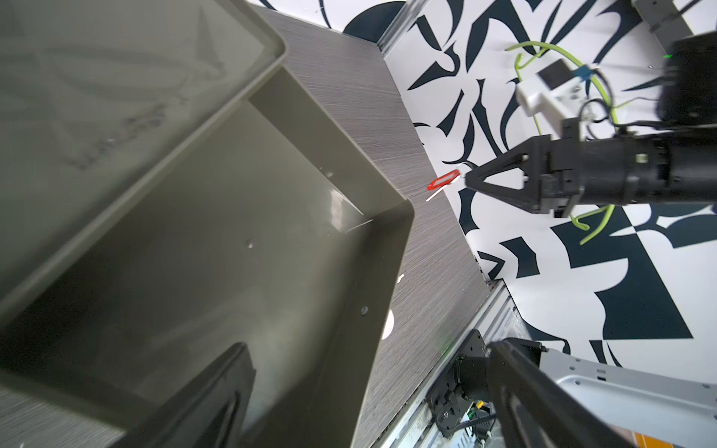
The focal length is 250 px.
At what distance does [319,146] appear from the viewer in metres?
0.222

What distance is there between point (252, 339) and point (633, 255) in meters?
0.703

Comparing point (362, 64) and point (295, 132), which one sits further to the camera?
point (362, 64)

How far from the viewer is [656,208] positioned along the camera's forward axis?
46.9cm

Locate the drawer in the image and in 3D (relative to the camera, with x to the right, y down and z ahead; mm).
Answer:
[233,233], at (-94, 11, 177)

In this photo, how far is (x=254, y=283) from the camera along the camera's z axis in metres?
0.177

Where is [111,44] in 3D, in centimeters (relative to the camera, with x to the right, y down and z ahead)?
(-11.6, -7.3, 11.4)

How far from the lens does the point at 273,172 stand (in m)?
0.210

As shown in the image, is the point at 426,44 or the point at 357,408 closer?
the point at 357,408

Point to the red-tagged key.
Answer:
(445,180)

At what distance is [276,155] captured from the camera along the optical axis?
0.216 m

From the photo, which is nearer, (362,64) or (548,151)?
(548,151)

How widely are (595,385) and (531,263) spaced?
37.3cm

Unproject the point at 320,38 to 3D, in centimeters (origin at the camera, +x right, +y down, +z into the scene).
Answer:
(-10.6, -38.7, 58.2)

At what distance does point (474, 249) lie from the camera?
74.0 centimetres

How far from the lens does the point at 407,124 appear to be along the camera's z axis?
68.5cm

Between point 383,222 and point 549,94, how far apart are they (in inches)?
8.13

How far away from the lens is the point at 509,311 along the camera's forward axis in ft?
2.145

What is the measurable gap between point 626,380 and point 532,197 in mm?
257
